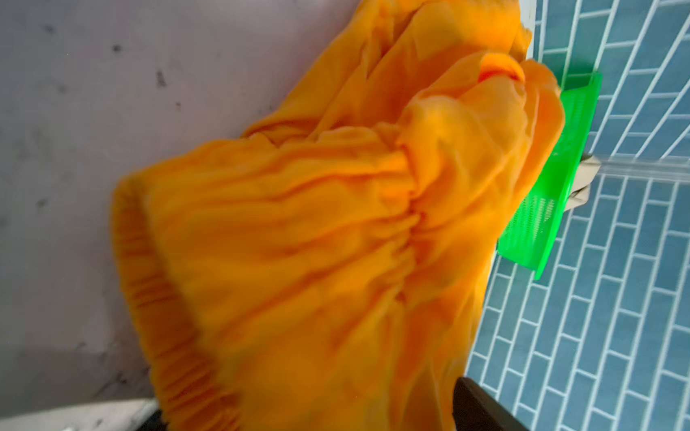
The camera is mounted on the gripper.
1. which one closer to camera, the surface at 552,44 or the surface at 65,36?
surface at 65,36
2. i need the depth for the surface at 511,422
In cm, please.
6.8
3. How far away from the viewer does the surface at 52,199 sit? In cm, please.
5.3
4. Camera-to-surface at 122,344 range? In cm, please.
6.8
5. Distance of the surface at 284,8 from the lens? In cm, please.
8.8
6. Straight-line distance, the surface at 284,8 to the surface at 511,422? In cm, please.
12.6
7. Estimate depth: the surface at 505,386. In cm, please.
72.0
